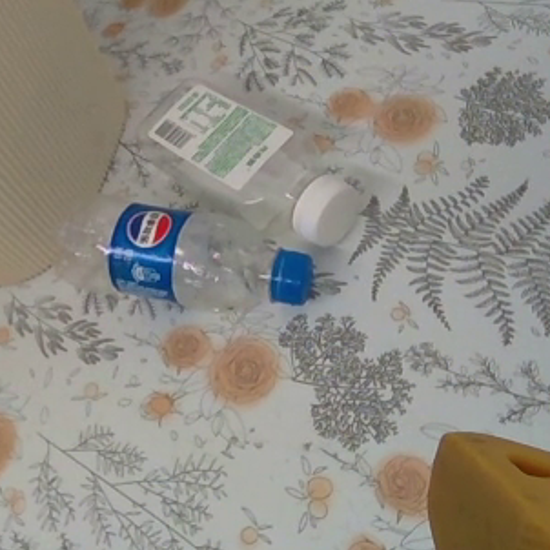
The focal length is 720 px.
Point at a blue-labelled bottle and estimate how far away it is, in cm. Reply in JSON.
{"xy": [192, 257], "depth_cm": 40.5}
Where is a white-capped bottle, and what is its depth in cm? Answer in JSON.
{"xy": [244, 161], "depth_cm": 44.2}
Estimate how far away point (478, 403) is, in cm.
35.1
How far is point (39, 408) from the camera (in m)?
0.450
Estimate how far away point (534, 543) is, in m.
0.069
